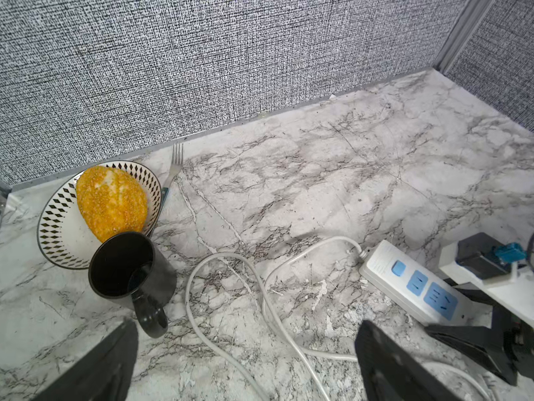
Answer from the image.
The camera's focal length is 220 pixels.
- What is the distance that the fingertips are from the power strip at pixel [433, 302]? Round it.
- 33 cm.
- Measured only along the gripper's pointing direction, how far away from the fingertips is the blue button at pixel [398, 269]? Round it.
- 18 cm.
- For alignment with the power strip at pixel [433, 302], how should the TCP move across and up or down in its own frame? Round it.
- Right 25 cm; down 15 cm.
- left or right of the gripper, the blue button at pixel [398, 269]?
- Right.
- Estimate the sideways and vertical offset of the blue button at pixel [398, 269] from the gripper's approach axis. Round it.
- Right 22 cm; down 13 cm.
